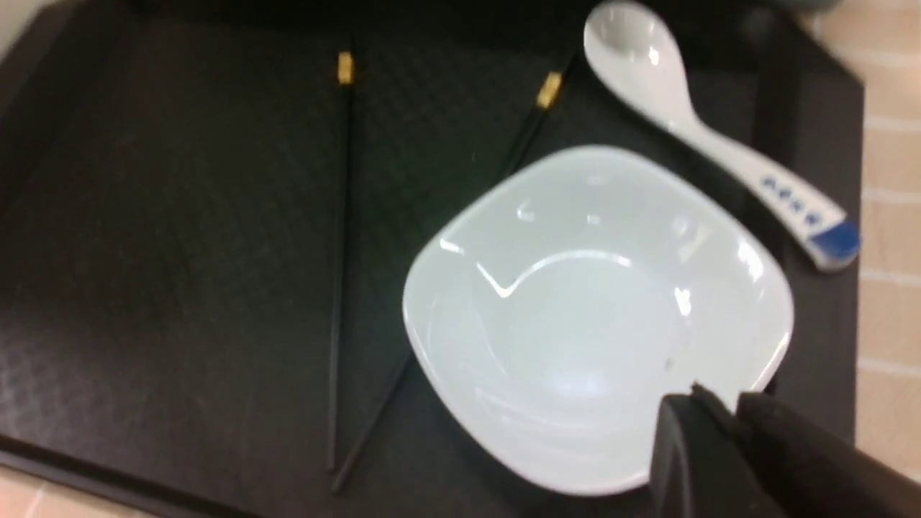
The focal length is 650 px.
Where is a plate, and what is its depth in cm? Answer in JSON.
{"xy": [596, 293], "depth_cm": 26.3}
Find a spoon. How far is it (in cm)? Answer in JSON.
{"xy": [631, 47], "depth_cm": 31.0}
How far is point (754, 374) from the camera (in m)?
0.219
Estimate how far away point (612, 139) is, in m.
0.305
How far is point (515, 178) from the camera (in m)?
0.265
